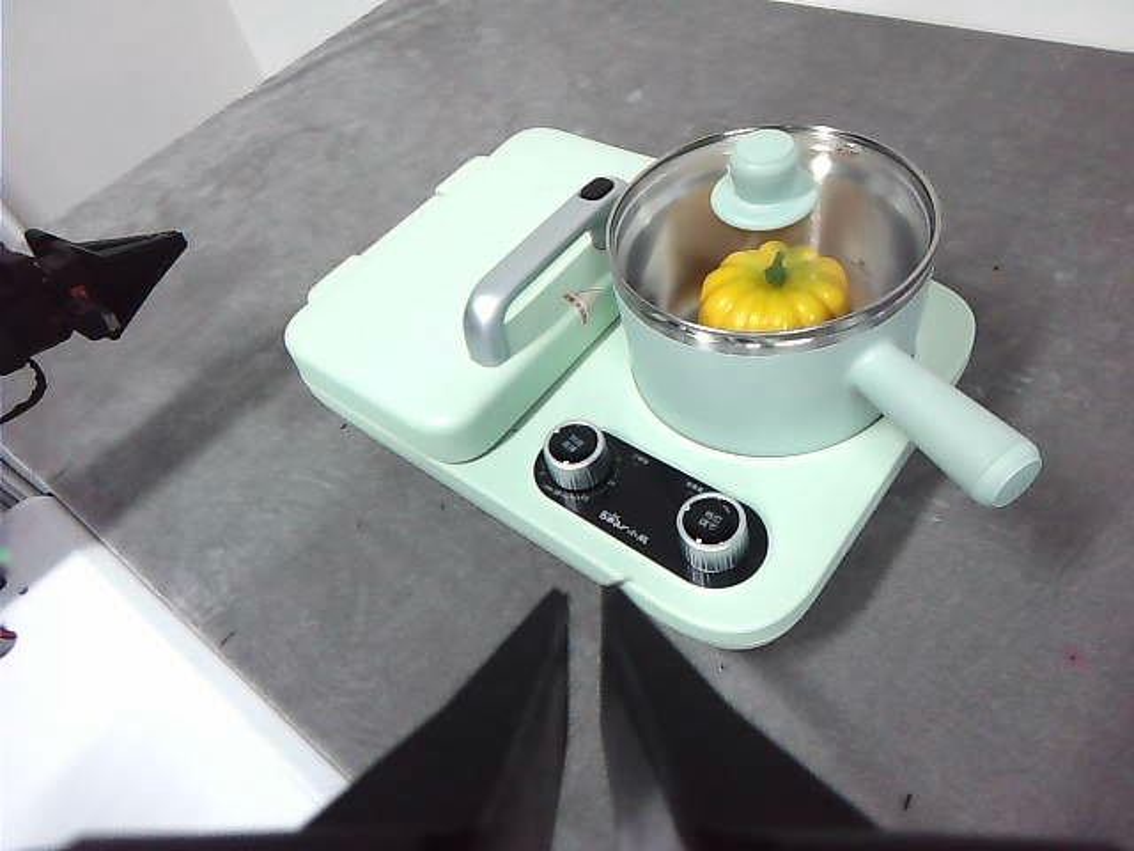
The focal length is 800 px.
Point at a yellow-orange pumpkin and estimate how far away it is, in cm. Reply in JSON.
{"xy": [771, 291], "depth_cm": 41.3}
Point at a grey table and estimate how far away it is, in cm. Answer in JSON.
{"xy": [266, 566], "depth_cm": 49.4}
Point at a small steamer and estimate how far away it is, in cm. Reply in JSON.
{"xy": [761, 383], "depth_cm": 36.9}
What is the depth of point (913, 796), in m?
0.354
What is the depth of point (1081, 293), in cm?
50.9
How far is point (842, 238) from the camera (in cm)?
41.7
